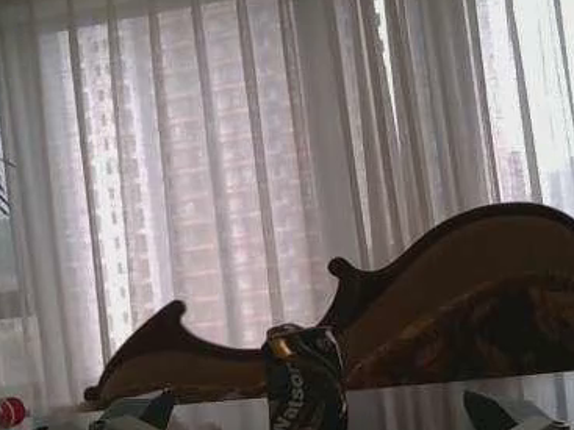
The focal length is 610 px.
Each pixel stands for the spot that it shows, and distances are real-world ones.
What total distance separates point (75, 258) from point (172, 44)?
1.012 m

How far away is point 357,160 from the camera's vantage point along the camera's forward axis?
251.1 centimetres

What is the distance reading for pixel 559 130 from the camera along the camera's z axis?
94.95 inches

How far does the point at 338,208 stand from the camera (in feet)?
8.209

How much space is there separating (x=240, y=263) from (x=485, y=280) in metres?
1.112

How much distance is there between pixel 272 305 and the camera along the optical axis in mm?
2507

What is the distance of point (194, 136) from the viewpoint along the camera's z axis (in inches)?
102.99

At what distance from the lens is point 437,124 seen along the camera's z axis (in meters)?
2.491

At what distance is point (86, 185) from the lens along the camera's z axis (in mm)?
2658

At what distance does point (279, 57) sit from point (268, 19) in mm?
167

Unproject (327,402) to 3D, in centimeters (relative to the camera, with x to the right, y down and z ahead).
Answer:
(2.9, 13.4, 42.5)

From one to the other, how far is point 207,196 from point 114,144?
471mm

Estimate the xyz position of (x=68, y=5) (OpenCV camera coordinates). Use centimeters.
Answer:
(-96.0, -91.8, 274.9)

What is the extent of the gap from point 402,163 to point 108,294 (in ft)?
4.450

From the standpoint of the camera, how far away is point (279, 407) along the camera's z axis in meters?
0.435

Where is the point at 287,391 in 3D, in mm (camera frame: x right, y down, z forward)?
(0, 127, 431)

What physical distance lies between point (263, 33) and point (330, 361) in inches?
92.20

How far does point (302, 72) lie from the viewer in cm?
257.1
